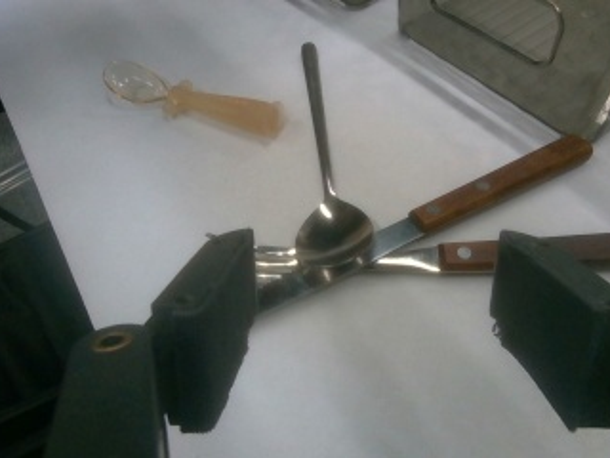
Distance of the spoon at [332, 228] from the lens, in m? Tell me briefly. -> The depth of the spoon at [332, 228] is 0.176 meters.
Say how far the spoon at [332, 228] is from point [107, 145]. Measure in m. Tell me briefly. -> The distance separating the spoon at [332, 228] and point [107, 145] is roughly 0.168 meters.
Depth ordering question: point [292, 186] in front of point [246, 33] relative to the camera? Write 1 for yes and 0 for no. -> 1
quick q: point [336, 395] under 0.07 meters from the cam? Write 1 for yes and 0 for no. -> 0
